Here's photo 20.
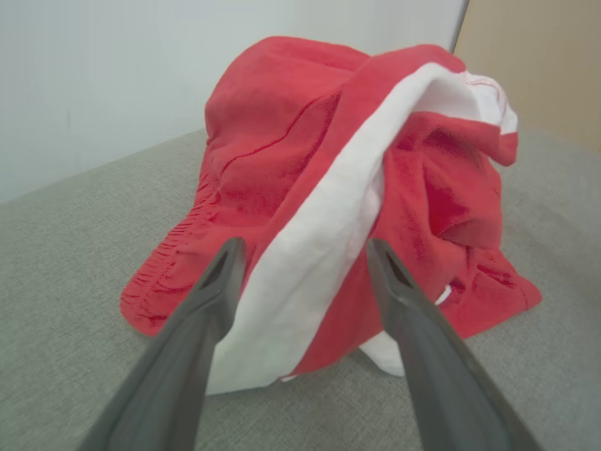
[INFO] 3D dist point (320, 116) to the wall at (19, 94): 0.431 m
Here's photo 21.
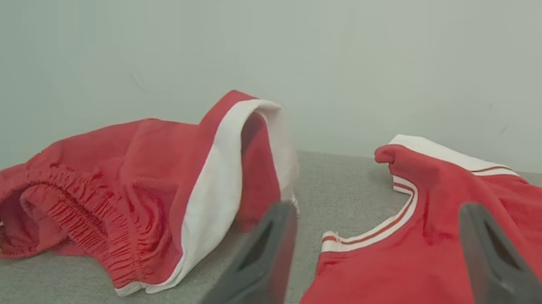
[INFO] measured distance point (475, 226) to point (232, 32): 0.568 m
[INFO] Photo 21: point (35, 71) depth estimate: 0.692 m
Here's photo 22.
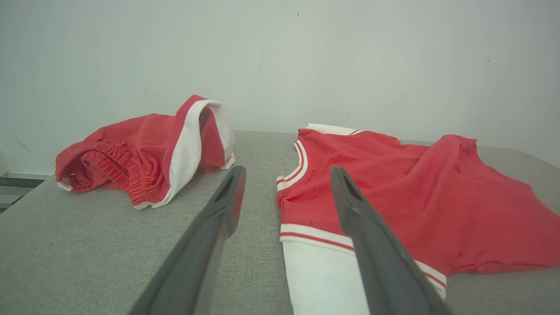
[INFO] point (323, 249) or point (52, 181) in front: point (323, 249)
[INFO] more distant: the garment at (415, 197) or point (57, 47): point (57, 47)
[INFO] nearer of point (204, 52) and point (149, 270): point (149, 270)
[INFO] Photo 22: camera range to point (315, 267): 0.195 m
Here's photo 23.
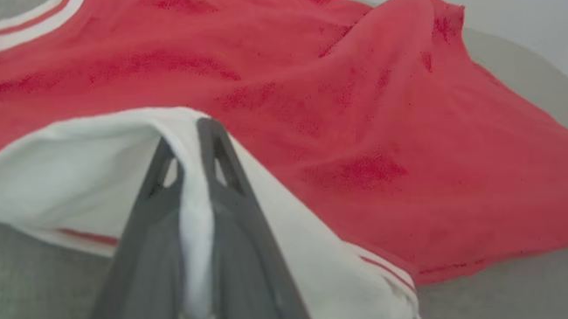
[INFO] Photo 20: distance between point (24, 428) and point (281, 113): 0.181 m
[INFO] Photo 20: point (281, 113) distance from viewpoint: 0.140 m
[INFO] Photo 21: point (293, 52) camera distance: 0.609 m
